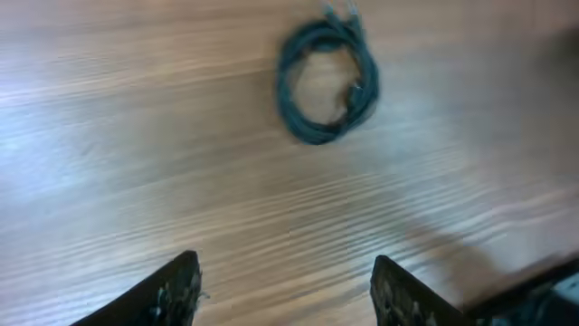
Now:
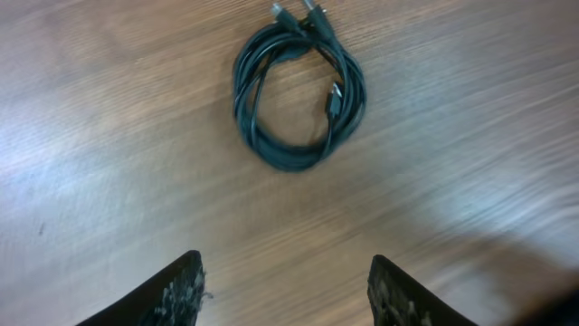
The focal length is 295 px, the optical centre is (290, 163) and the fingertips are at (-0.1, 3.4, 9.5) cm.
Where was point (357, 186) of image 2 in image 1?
[359, 167]
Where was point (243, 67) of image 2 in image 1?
[292, 49]
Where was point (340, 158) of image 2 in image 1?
[348, 141]
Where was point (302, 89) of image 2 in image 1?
[328, 78]
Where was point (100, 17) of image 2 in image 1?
out of view
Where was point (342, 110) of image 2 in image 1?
[359, 102]
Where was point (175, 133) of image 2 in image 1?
[221, 91]
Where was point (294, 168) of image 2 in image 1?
[311, 142]
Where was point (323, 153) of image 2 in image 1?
[338, 134]
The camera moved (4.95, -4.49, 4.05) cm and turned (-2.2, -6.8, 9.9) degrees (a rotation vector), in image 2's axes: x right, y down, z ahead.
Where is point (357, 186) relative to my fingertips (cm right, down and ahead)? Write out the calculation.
In image 1: (359, 167)
Lens distortion: small
Corrected for the turn = (359, 167) rotated by (2.2, 6.8, -9.9) degrees = (396, 140)
Parallax in y = 140 - 186 = -46 px
Pixels from centre = 140 - 163 = -23 px
Depth = (focal length × move down - pixels from centre × move ahead) / parallax = (295 × (-4.49) - (-23) × 4.05) / (-46) = (-1324.55 - (-93.15)) / (-46) = -1231.4 / (-46) = 26.8 cm
Right of the camera = (x - centre x) × depth / focal length = (357 - 290) × 26.8 / 295 = 6.1 cm
Down from the camera = (y - centre y) × depth / focal length = (186 - 163) × 26.8 / 295 = 2.1 cm
Offset = (right, down, depth) - fingertips = (6.1, 2.1, 26.8) - (-0.1, 3.4, 9.5) = (6.2, -1.3, 17.3) cm
If I closed now, would that point be between the fingertips? no
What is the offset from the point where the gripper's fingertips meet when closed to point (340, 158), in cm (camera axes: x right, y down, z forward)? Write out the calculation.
In image 1: (348, 141)
Lens distortion: small
Corrected for the turn = (348, 141) rotated by (2.2, 6.8, -9.9) degrees = (380, 116)
Parallax in y = 116 - 158 = -42 px
Pixels from centre = 116 - 163 = -47 px
Depth = (focal length × move down - pixels from centre × move ahead) / parallax = (295 × (-4.49) - (-47) × 4.05) / (-42) = (-1324.55 - (-190.35)) / (-42) = -1134.2 / (-42) = 27.0 cm
Right of the camera = (x - centre x) × depth / focal length = (340 - 290) × 27.0 / 295 = 4.6 cm
Down from the camera = (y - centre y) × depth / focal length = (158 - 163) × 27.0 / 295 = -0.5 cm
Offset = (right, down, depth) - fingertips = (4.6, -0.5, 27.0) - (-0.1, 3.4, 9.5) = (4.7, -3.9, 17.5) cm
If I closed now, would that point be between the fingertips? no
